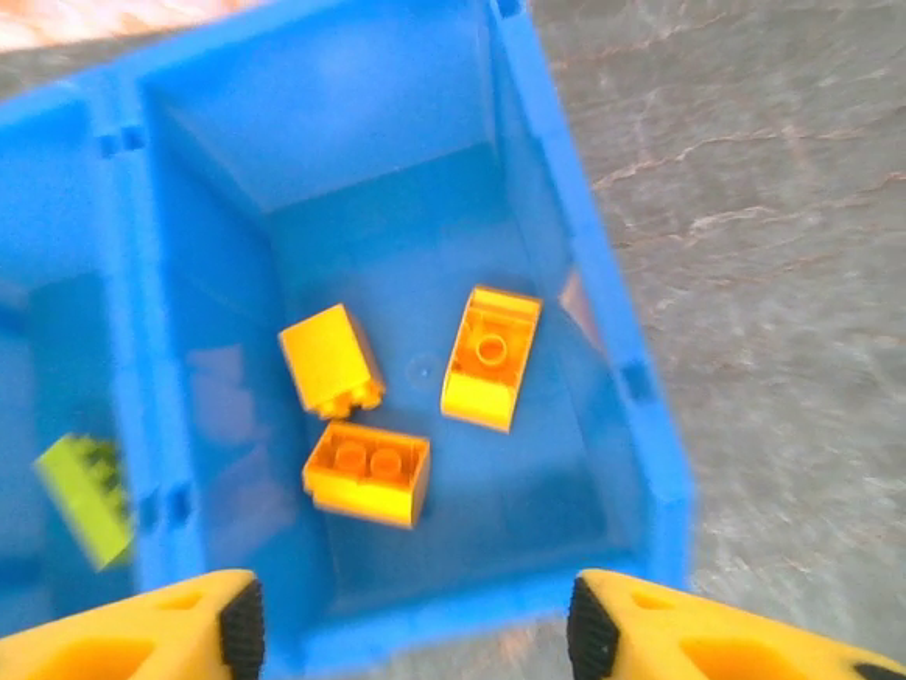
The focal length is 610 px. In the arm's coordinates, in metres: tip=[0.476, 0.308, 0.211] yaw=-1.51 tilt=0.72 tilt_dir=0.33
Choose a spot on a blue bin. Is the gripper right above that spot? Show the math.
Blue bin: pixel (377, 189)
Where the gripper would land: (509, 545)
Error right in the image: about -0.063 m
Error up in the image: about 0.180 m
Image right, in the arm's axes = (cos(yaw), sin(yaw)) = (cos(-1.51), sin(-1.51)) = (0.061, -0.998)
Image up, in the arm's axes = (-sin(yaw), cos(yaw)) = (0.998, 0.061)
Move = error right * image right + error up * image up = -0.063 * (0.061, -0.998) + 0.180 * (0.998, 0.061) = (0.176, 0.074) m
Goal = tip + move = (0.476, 0.308) + (0.176, 0.074) = (0.652, 0.382) m
Length of the move = sqrt(0.176^2 + 0.074^2) = 0.191 m
Lined up (within 0.02 m)? 0.191 >= 0.02, so no
